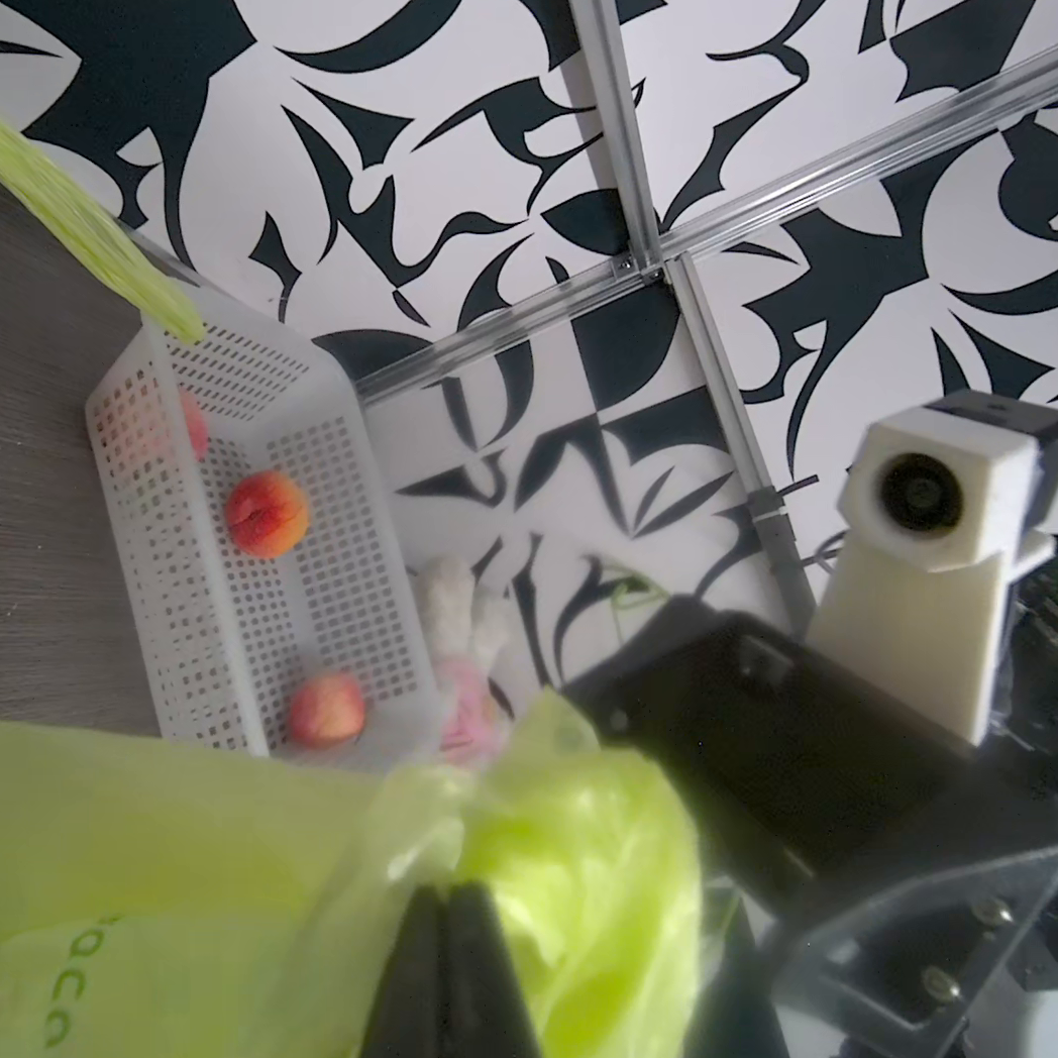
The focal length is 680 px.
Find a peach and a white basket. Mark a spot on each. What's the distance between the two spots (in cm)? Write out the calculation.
Peach: at (265, 505), depth ≈ 55.5 cm
White basket: at (265, 392), depth ≈ 59.8 cm
Gap in the image plane ≈ 9.6 cm
Depth gap = 59.8 − 55.5 = 4.3 cm
Distance = √(gap in the image plane² + depth gap²) = √(9.6² + 4.3²) = 10.5 cm
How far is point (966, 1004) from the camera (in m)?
0.152
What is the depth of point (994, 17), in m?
0.655
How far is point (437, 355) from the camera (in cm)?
96.1
